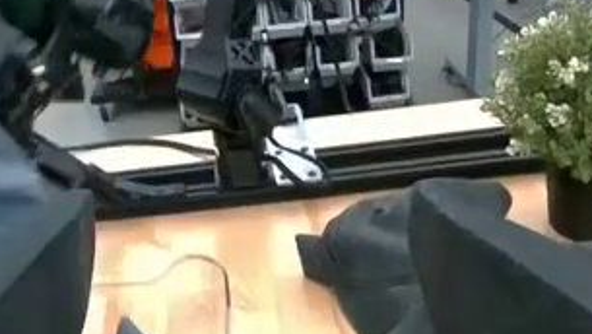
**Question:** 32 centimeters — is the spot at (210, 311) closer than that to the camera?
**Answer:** No

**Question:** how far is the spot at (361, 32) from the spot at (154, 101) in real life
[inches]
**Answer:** approx 41 inches

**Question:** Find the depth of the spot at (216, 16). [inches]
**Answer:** That's 24 inches.

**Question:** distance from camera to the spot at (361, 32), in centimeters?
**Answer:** I'd estimate 235 centimeters.

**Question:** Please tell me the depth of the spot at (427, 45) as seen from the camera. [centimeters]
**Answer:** About 326 centimeters from the camera.

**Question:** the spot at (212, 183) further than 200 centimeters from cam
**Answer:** No

